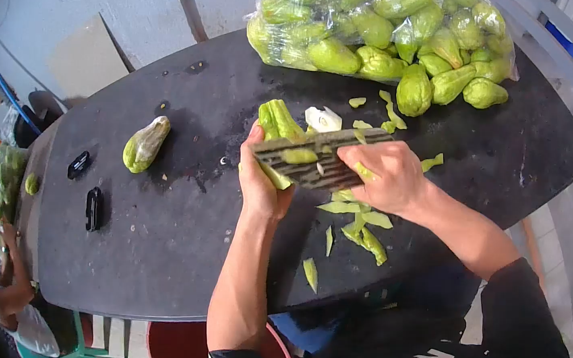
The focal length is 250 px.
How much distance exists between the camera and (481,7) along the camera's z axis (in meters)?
0.29

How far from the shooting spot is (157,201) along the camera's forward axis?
18.17 inches

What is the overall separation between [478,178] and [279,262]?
0.39 metres

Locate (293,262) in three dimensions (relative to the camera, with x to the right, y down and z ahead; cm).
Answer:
(0.7, 13.0, 37.2)

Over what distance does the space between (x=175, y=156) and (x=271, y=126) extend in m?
0.31

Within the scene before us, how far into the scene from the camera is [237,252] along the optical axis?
11.88 inches

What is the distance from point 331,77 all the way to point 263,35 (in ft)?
0.60

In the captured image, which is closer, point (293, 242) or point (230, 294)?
point (230, 294)

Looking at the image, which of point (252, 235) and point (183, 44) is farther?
point (183, 44)

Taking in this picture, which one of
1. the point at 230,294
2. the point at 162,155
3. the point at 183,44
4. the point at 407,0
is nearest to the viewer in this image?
the point at 230,294

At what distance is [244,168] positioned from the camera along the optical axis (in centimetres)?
27.1

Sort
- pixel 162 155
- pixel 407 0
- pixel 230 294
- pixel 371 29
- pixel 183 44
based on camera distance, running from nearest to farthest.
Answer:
pixel 230 294, pixel 407 0, pixel 371 29, pixel 162 155, pixel 183 44

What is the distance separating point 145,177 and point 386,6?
1.982 ft

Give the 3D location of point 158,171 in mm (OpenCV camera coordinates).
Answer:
(-286, -11, 494)

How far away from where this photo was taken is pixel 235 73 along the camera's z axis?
573 mm

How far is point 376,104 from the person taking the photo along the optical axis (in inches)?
18.43

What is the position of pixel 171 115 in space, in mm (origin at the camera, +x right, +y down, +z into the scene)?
(-297, -151, 561)

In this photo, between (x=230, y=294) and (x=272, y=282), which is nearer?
(x=230, y=294)

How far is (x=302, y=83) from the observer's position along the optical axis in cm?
53.2

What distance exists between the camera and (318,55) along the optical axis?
0.44m

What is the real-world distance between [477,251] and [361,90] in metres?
0.39

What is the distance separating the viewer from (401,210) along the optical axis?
0.909ft

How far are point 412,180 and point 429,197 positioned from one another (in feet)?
0.13
